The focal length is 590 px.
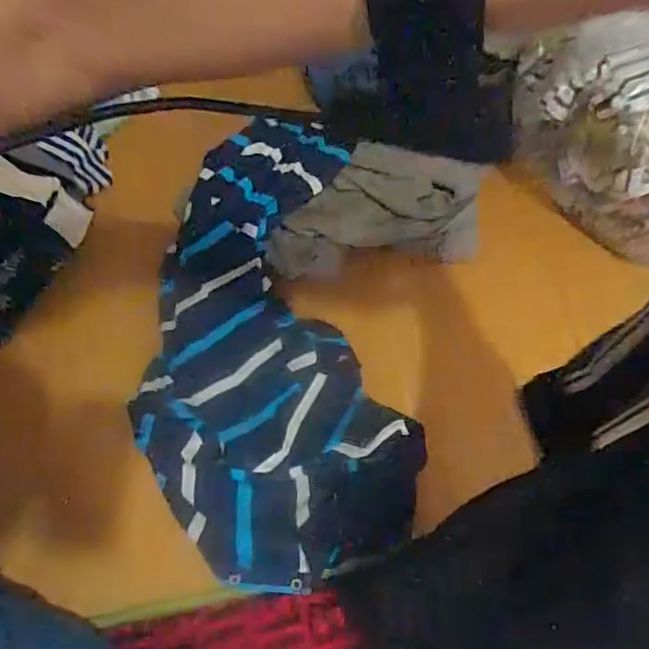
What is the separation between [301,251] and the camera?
675 mm

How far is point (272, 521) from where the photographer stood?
0.564 meters

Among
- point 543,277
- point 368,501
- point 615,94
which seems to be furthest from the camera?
point 543,277

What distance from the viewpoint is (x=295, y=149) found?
0.682 metres

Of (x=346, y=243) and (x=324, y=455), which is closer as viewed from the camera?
(x=324, y=455)

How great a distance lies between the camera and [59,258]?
2.222 ft

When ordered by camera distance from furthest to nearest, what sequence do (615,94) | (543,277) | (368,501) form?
(543,277) > (615,94) > (368,501)

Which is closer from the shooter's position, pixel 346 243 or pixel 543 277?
pixel 346 243

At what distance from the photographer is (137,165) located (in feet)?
2.487

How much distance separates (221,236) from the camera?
26.39 inches

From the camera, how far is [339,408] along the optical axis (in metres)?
0.601

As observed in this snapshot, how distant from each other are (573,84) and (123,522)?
650 millimetres

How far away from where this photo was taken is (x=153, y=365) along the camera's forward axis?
24.79 inches

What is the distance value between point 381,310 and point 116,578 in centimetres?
39.0

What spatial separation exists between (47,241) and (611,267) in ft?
2.267

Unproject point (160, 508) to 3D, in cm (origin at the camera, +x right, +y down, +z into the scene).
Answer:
(-15.9, 17.9, 56.9)

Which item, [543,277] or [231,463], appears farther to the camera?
[543,277]

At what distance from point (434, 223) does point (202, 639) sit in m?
0.491

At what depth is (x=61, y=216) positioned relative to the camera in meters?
0.669

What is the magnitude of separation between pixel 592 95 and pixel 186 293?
0.493 metres

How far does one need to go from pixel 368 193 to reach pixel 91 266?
1.086 ft

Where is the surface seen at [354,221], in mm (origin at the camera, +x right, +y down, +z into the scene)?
(35, -118, 672)

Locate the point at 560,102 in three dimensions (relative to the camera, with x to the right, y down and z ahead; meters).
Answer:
(0.262, -0.246, 0.651)
